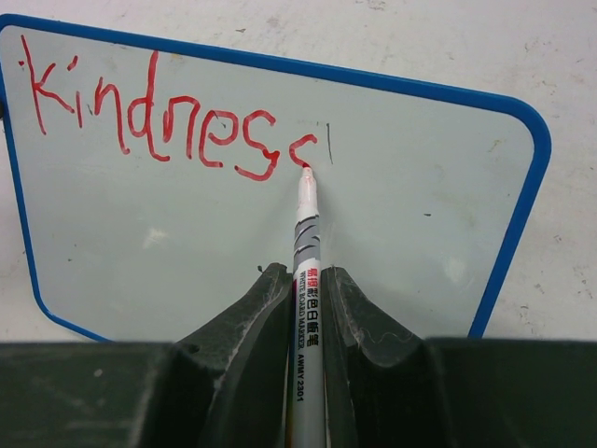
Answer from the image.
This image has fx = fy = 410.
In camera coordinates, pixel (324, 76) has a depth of 17.4 centimetres.
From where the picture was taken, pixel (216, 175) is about 21.2 centimetres away.
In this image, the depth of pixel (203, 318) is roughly 25.4 centimetres.
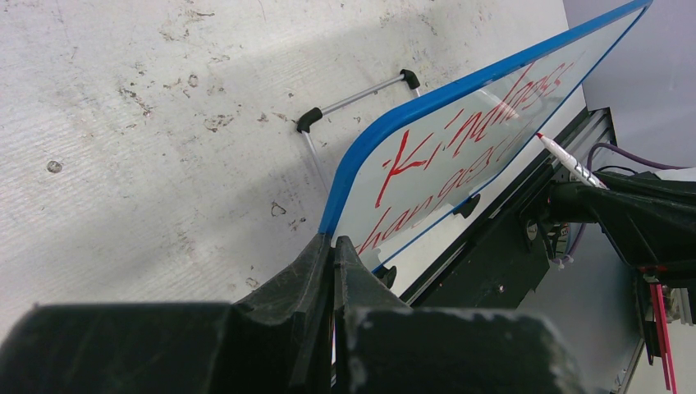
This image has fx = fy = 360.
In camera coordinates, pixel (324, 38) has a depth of 31.2 centimetres.
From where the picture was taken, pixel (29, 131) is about 19.5 centimetres away.
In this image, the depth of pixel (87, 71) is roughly 21.0 centimetres.
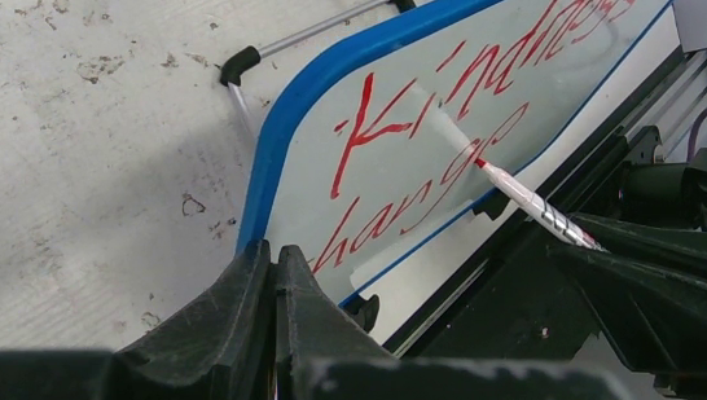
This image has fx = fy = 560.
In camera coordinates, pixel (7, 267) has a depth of 21.9 centimetres.
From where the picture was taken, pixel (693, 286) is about 27.4 centimetres away.
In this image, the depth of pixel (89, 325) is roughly 24.3 centimetres.
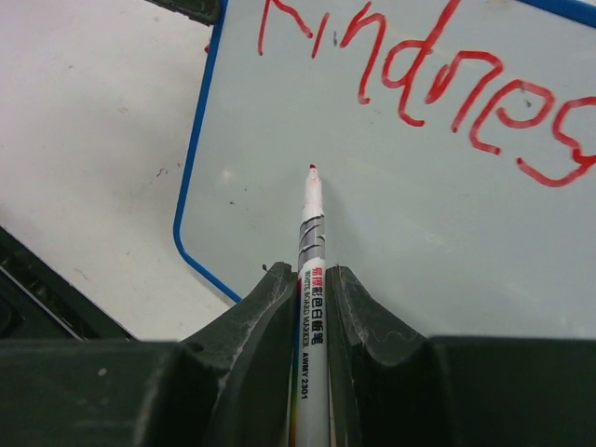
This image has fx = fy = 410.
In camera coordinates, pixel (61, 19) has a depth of 43.7 centimetres.
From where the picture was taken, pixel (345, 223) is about 20.3 centimetres away.
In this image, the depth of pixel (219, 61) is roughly 22.1 centimetres.
